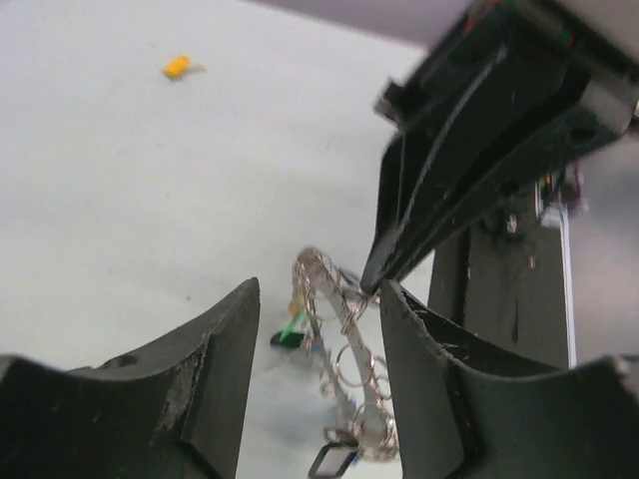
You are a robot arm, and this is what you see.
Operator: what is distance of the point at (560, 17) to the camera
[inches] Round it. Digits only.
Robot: 5
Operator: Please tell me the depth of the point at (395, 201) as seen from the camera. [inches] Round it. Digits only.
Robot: 8
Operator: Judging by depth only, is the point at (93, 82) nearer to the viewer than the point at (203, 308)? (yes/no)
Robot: No.
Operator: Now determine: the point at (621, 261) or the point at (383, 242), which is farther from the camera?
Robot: point at (621, 261)
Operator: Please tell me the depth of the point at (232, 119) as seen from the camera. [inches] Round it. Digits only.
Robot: 21
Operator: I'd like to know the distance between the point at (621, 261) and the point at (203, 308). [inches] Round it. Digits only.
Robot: 20
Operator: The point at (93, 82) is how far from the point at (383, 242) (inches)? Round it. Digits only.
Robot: 21
